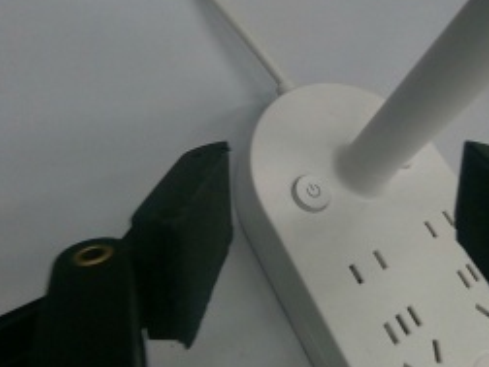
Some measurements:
- Give your best guess for how wide the power button at pixel x=313, y=195 is. Give it in inches. Tell me briefly.
- 0.5 inches, roughly.
- Depth of the power button at pixel x=313, y=195 from the viewer? Give it in inches. Answer in a sentence.
- That's 6.7 inches.
